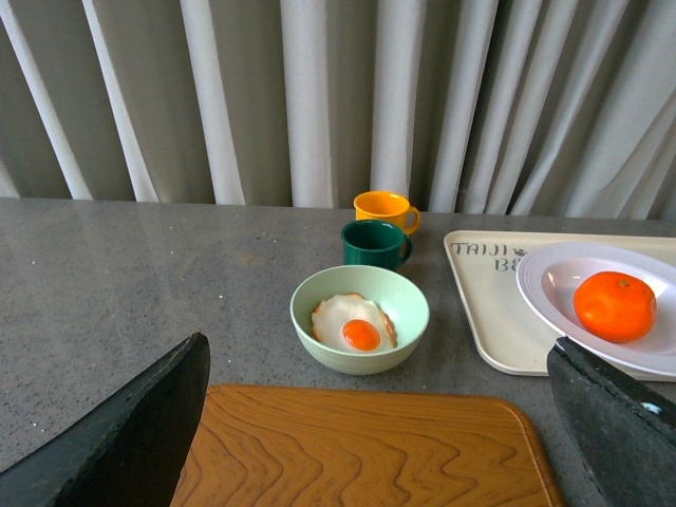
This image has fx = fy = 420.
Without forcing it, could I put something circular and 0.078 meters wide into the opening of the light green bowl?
Yes
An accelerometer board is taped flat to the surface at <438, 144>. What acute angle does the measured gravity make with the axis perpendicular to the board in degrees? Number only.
87
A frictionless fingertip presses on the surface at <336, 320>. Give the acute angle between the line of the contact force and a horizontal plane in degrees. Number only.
80
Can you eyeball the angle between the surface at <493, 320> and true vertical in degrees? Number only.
89
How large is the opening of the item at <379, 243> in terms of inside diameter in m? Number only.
0.066
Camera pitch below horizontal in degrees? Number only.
31
